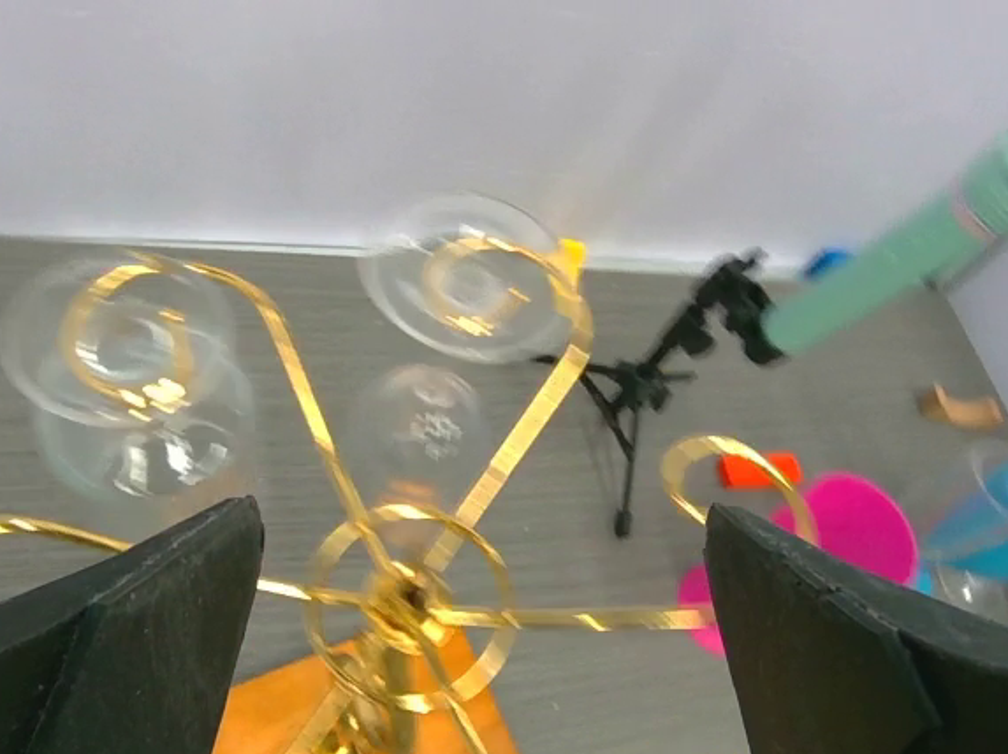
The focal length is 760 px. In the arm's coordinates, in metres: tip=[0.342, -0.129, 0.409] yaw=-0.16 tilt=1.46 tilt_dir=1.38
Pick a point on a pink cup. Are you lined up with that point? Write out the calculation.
Pink cup: pixel (864, 528)
Spot straight below the gripper: (413, 630)
Error right in the image ~ 0.322 m
Error up in the image ~ 0.148 m
Image right, in the arm's axes = (cos(yaw), sin(yaw)) = (cos(-0.16), sin(-0.16)) = (0.987, -0.159)
Image up, in the arm's axes = (-sin(yaw), cos(yaw)) = (0.159, 0.987)
Move = error right * image right + error up * image up = 0.322 * (0.987, -0.159) + 0.148 * (0.159, 0.987) = (0.341, 0.095) m
New position = tip + move = (0.342, -0.129) + (0.341, 0.095) = (0.683, -0.034) m
Length of the move = sqrt(0.341**2 + 0.095**2) = 0.354 m
Lined up (within 0.02 m)? 0.354 >= 0.02, so no
